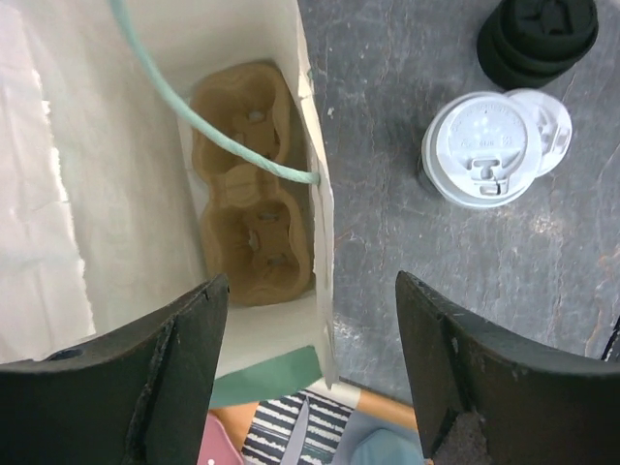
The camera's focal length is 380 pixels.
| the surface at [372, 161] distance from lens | 38.7 centimeters |
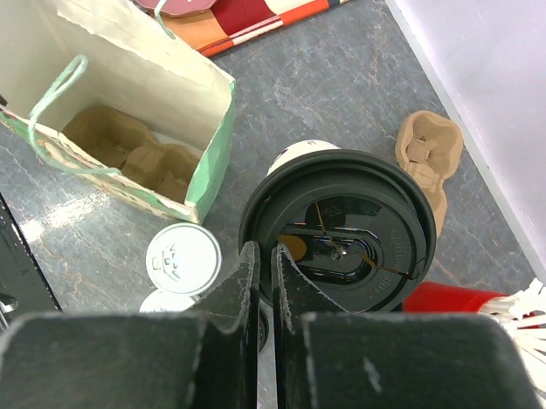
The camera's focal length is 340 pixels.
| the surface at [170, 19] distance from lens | 54.0 centimeters |
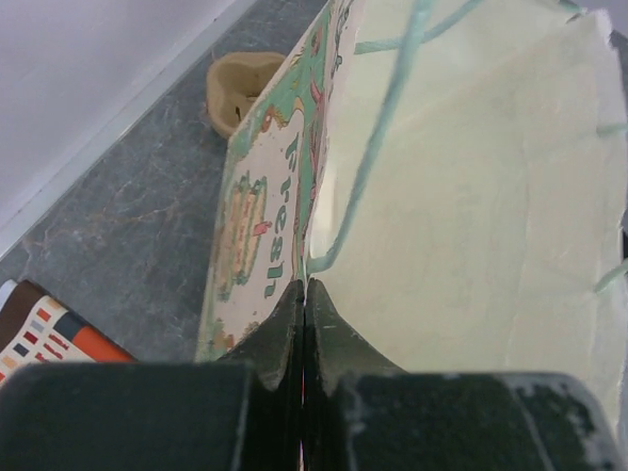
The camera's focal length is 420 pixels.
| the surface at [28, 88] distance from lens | 37.2 centimeters |
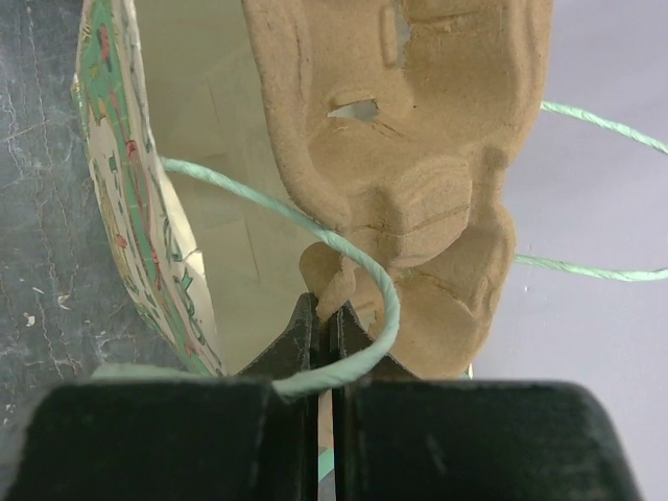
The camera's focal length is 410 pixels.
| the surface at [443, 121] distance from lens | 14.7 centimeters |
